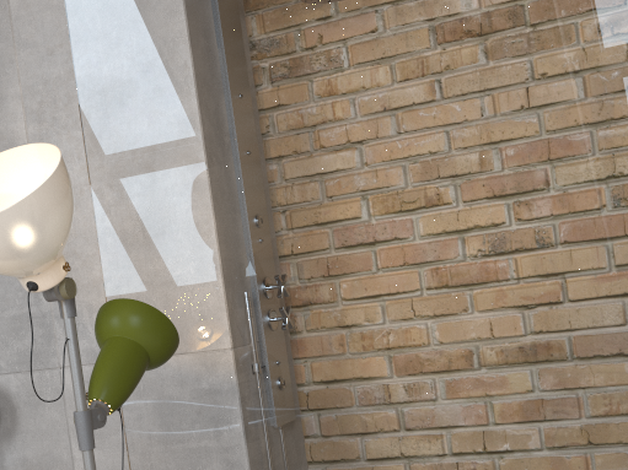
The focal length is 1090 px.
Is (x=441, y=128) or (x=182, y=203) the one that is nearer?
(x=441, y=128)

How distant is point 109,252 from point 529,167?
922mm

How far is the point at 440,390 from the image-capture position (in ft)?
7.06

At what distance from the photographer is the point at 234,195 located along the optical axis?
2.30 metres

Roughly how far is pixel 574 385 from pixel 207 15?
105cm

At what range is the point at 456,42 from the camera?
2.13 metres

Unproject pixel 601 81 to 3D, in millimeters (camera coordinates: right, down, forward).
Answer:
(512, -274, 2044)

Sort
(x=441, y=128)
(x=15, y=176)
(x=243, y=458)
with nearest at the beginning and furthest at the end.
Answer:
(x=15, y=176)
(x=441, y=128)
(x=243, y=458)

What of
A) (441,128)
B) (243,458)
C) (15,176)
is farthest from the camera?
(243,458)

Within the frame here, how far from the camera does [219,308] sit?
2.31 m

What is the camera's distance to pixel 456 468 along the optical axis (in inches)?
84.2

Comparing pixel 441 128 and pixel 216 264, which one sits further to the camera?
pixel 216 264

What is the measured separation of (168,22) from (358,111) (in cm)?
47

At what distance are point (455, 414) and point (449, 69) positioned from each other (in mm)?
664

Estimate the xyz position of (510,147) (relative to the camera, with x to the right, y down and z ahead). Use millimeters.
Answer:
(364, -161, 2100)

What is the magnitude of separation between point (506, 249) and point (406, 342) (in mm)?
267

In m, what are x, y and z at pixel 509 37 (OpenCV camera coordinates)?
(0.36, -0.37, 2.10)

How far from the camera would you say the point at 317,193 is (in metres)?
2.23

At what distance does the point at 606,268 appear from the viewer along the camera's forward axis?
6.70 feet

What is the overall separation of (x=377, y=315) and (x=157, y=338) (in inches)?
17.4

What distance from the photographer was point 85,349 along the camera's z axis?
3.17m

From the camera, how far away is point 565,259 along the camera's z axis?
2066 mm
